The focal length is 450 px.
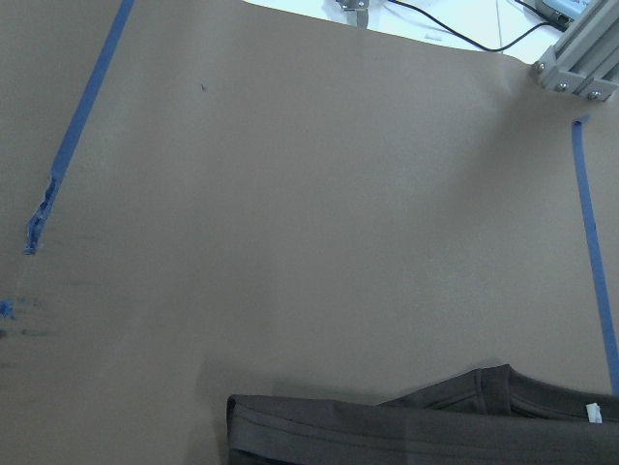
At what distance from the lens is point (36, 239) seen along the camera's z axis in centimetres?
28.3

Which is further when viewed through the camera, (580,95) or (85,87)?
(580,95)

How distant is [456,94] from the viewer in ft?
1.290

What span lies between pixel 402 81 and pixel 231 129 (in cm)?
15.7

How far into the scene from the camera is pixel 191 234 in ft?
0.990

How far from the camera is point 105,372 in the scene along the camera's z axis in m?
0.259

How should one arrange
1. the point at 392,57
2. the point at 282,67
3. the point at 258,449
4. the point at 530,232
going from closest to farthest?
the point at 258,449 < the point at 530,232 < the point at 282,67 < the point at 392,57

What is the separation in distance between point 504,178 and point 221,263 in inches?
9.24

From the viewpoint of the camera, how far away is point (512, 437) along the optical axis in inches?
10.96

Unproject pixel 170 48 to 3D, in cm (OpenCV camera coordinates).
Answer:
(-11.2, -15.0, 36.2)

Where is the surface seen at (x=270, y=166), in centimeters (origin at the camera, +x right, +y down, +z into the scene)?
(-2.9, -5.1, 33.4)

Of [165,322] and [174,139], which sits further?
[174,139]

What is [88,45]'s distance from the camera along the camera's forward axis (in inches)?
13.79

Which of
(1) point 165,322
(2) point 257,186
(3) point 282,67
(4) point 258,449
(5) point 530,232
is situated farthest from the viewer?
(3) point 282,67

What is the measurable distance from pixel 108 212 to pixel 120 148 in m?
0.050

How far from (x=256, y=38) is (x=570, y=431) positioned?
37.3 centimetres

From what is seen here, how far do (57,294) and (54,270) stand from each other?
1.5 cm

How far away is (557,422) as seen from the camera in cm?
28.7

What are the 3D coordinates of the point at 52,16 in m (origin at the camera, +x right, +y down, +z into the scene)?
(-0.205, -0.173, 0.356)

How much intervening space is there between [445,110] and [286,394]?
265mm

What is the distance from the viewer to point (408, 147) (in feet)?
1.186

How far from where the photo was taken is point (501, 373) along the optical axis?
11.53 inches
